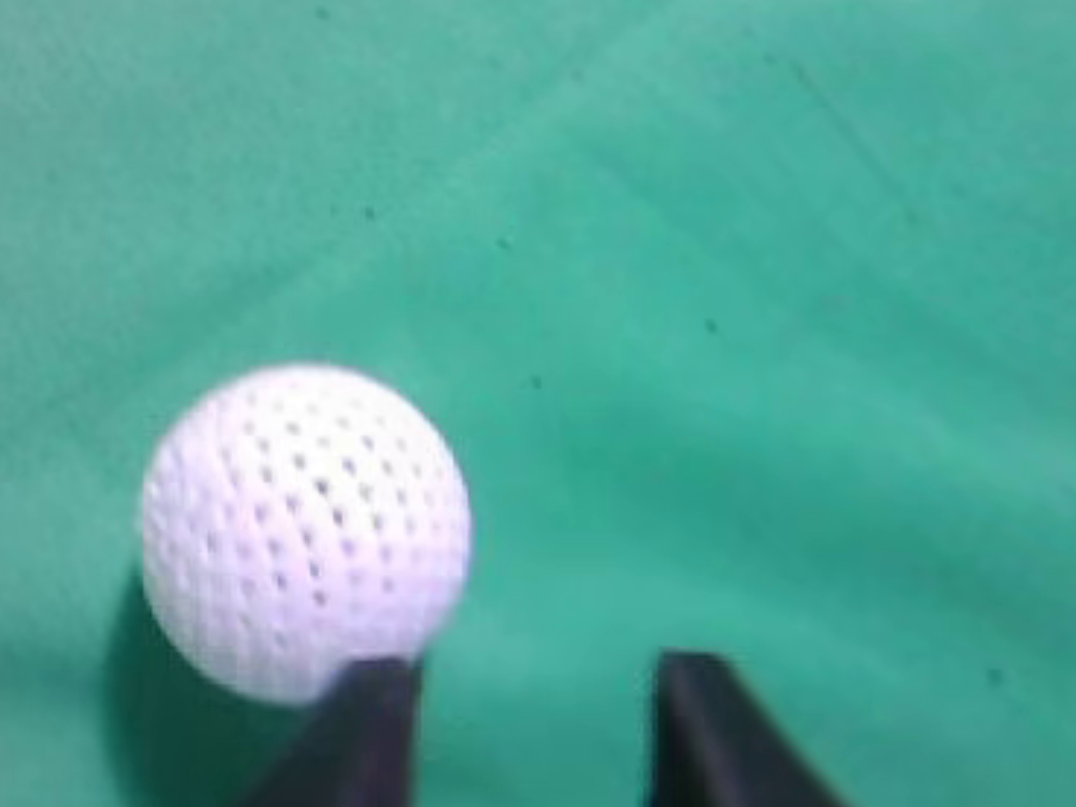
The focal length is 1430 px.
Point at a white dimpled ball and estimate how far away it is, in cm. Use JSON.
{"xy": [305, 516], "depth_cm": 16.2}
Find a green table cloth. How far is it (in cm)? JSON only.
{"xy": [878, 171], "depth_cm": 21.6}
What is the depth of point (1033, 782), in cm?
21.3
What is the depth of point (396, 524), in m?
0.17
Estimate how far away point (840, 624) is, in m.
0.21
